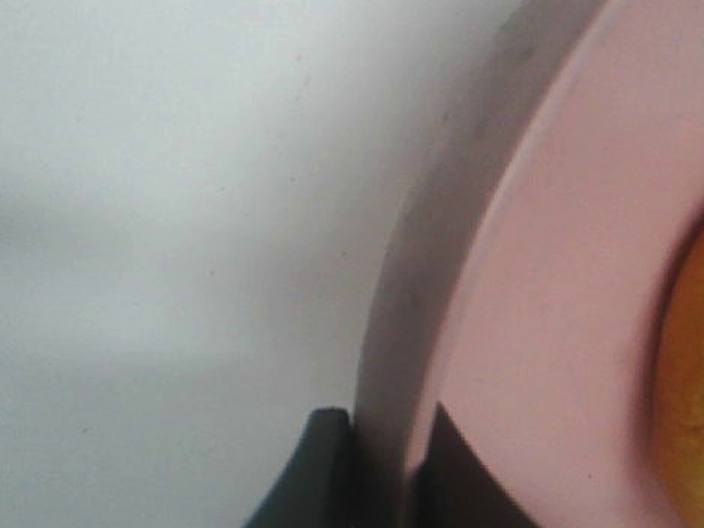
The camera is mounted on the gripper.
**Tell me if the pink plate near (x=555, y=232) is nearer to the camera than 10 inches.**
yep

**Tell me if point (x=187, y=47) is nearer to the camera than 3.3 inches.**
nope

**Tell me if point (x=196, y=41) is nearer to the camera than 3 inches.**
nope

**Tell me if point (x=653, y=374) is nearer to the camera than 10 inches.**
yep

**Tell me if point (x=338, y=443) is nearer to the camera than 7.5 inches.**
yep

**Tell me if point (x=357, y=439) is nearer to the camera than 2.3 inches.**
nope

